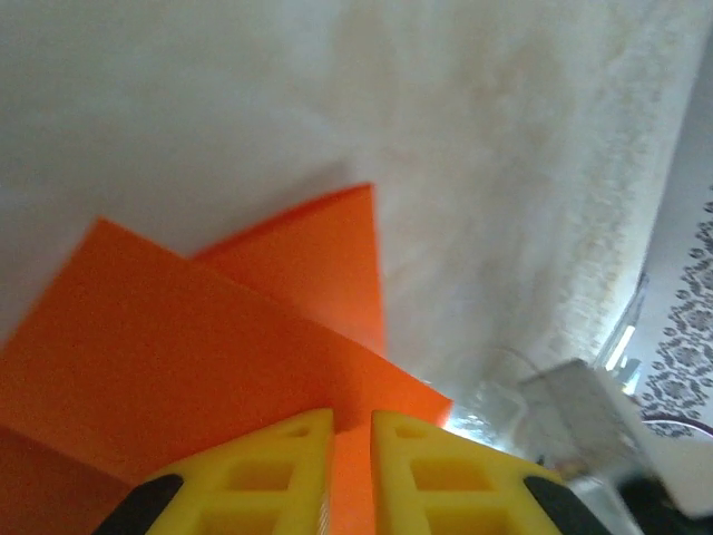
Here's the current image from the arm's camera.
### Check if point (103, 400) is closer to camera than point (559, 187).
Yes.

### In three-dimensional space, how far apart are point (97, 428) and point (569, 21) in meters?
Between point (97, 428) and point (569, 21), the distance is 0.186 m.

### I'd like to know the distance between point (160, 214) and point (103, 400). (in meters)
Point (160, 214) and point (103, 400) are 0.028 m apart.

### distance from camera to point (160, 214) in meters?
From the lens, point (160, 214) is about 0.064 m away.

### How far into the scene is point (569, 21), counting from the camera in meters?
Point (569, 21) is at a depth of 0.156 m.

